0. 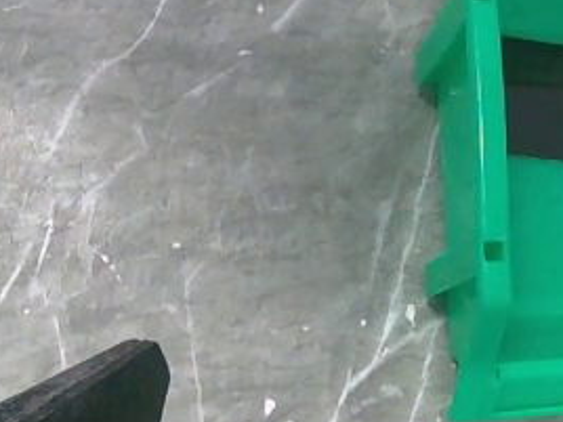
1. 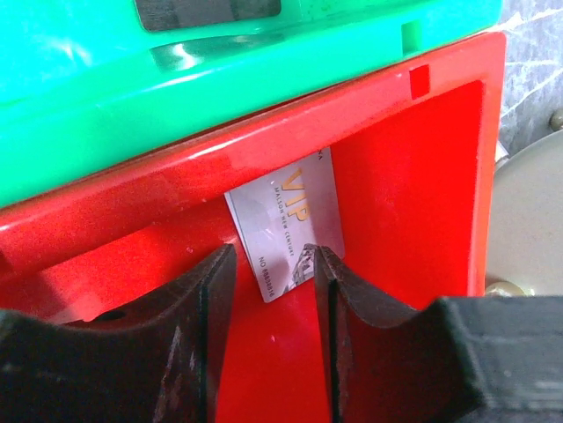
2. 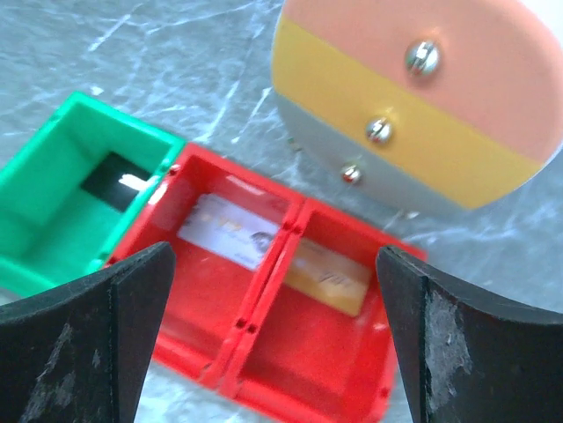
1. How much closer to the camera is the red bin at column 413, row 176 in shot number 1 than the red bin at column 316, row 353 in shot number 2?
21.1 centimeters
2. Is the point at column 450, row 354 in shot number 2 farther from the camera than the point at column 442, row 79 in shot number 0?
No
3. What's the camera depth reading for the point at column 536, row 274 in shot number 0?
33.6 centimeters
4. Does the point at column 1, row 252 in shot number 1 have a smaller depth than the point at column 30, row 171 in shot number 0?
Yes
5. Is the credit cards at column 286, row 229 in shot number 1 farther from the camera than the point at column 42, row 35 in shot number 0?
No
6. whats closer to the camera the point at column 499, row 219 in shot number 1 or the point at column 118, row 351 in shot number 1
The point at column 118, row 351 in shot number 1
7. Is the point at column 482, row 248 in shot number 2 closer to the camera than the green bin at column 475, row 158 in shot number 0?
No
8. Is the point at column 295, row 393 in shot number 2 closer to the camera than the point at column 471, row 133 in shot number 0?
No
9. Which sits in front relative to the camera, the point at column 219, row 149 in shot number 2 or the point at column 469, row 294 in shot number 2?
The point at column 469, row 294 in shot number 2
